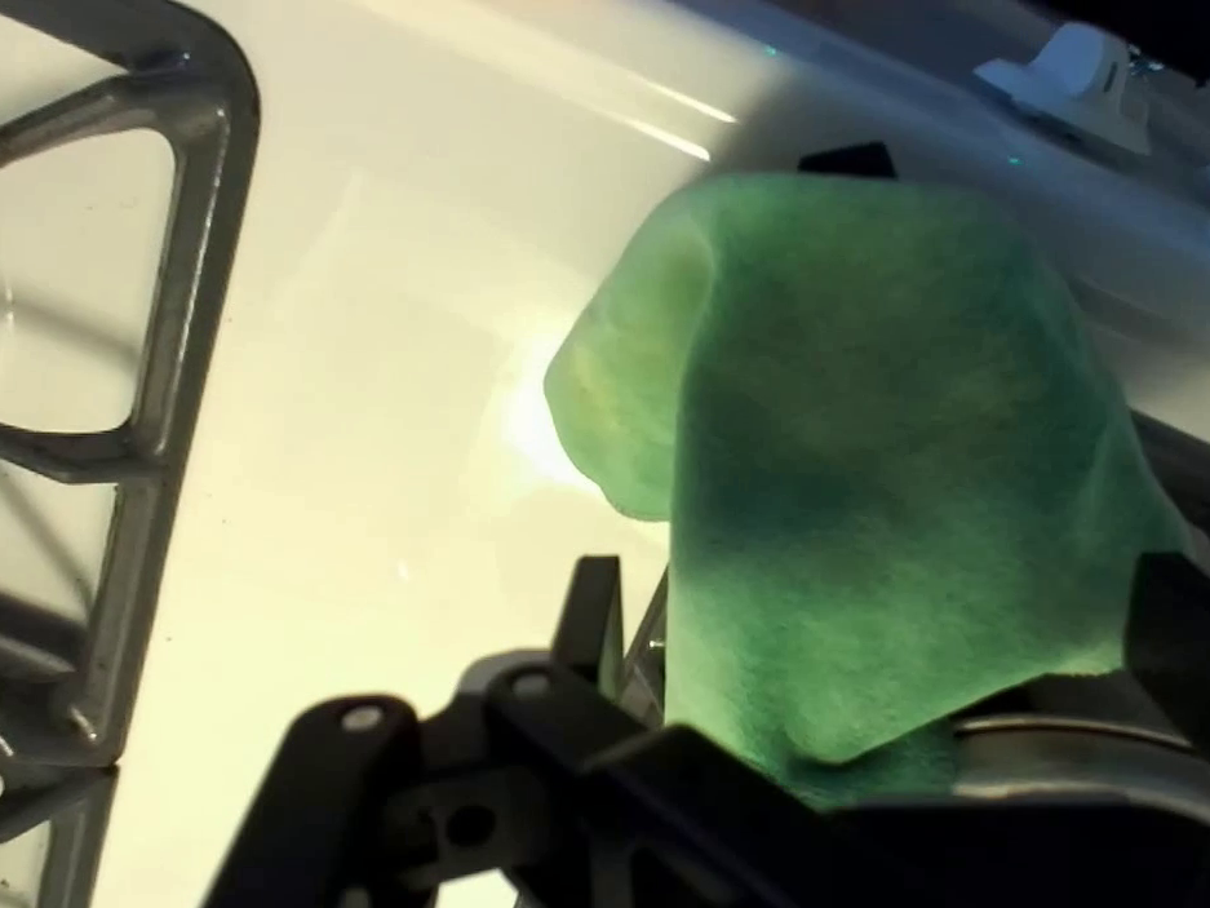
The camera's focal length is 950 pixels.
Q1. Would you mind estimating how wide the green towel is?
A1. 81 mm.

